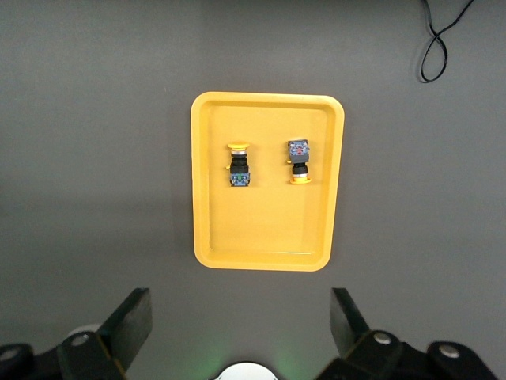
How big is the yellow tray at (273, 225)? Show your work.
True span ≈ 33.3 cm
Edge pixels: (262, 269), (268, 94)
Span in the image = sqrt((268 - 262)^2 + (269 - 94)^2) = 175 px
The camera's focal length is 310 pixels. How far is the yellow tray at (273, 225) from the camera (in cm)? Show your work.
Distance from the camera = focal length * true span / span in the image = 310 * 33.3 / 175 = 59.0 cm
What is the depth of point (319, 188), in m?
0.587
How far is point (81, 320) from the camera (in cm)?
68.1
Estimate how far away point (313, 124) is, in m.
0.555
